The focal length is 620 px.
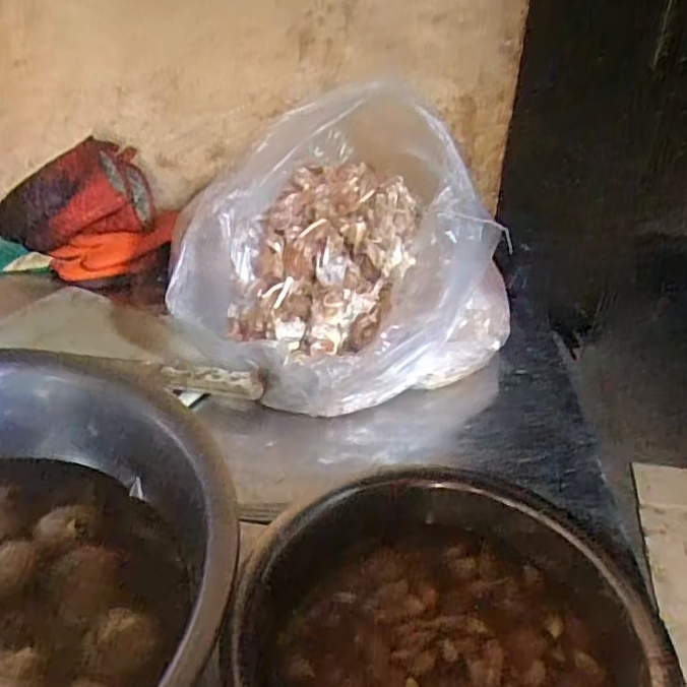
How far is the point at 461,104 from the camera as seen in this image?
0.952 m

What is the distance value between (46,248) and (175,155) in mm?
263

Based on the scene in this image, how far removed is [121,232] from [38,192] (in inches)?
5.43

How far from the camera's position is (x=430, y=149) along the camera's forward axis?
78.2 cm

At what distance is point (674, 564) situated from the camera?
1445 mm

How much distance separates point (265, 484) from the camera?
0.648m

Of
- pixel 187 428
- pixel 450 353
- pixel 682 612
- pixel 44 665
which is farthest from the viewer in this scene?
pixel 682 612

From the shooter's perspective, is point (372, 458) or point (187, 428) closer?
point (187, 428)

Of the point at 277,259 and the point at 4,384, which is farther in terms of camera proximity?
the point at 277,259

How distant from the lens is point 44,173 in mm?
946

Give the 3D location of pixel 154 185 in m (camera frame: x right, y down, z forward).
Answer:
(-0.316, -0.265, 1.036)

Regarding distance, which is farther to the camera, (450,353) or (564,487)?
(450,353)

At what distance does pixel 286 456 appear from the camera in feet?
2.267

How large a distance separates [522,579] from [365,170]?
0.543 meters

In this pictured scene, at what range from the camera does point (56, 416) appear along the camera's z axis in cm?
55.9

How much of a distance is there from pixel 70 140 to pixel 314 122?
0.462 meters

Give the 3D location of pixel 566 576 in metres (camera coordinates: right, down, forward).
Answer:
(0.181, 0.189, 0.500)

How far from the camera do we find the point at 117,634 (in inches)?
17.54

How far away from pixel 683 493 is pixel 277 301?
1.293 meters

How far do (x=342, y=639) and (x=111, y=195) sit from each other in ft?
2.323

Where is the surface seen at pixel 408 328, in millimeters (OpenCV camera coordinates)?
(72, -17, 692)

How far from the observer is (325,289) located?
2.505ft

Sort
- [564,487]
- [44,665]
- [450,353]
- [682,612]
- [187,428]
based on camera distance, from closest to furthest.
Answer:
[44,665], [187,428], [564,487], [450,353], [682,612]
